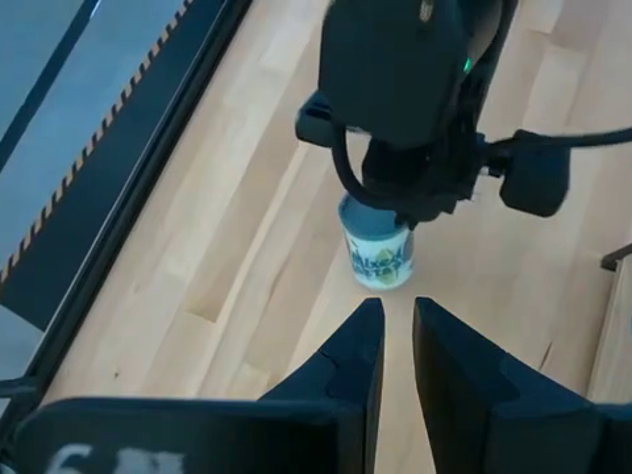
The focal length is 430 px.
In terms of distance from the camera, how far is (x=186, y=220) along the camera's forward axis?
0.52 meters

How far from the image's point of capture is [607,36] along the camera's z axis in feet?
1.56

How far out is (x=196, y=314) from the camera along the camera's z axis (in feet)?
1.59

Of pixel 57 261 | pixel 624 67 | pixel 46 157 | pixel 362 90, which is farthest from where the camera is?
pixel 46 157

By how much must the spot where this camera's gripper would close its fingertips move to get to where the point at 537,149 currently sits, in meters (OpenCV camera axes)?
(0.117, -0.075, 0.144)

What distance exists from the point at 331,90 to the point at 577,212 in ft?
1.21

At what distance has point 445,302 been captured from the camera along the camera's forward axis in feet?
1.43

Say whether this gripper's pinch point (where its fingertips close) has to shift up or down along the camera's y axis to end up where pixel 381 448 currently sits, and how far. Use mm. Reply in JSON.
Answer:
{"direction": "down", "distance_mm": 188}

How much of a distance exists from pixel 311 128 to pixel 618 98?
39.3 centimetres

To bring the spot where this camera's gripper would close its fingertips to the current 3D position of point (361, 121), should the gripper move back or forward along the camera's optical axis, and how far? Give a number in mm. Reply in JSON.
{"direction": "forward", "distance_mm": 84}

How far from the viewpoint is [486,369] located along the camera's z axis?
6.5 cm

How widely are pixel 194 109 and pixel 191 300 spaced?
0.24 meters

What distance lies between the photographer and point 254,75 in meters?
0.55

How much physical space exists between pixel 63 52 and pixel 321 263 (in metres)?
1.85

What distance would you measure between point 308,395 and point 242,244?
445mm

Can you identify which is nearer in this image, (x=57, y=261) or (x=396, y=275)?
(x=396, y=275)

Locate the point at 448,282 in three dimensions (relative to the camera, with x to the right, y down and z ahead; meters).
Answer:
(0.140, 0.048, 0.441)

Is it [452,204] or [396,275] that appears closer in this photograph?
[452,204]

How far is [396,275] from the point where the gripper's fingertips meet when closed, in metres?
0.29

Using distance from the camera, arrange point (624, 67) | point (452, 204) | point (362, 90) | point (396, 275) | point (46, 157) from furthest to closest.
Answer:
point (46, 157) > point (624, 67) > point (396, 275) > point (452, 204) > point (362, 90)

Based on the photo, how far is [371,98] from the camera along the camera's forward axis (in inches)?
7.16

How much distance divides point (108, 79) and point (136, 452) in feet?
6.45

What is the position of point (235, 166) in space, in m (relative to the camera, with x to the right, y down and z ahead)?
(-0.096, -0.085, 0.523)

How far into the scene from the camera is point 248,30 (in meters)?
0.57

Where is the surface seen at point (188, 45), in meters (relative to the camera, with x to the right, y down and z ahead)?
(-0.482, -0.733, 1.678)

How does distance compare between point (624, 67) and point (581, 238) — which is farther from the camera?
point (624, 67)

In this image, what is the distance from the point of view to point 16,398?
0.47 meters
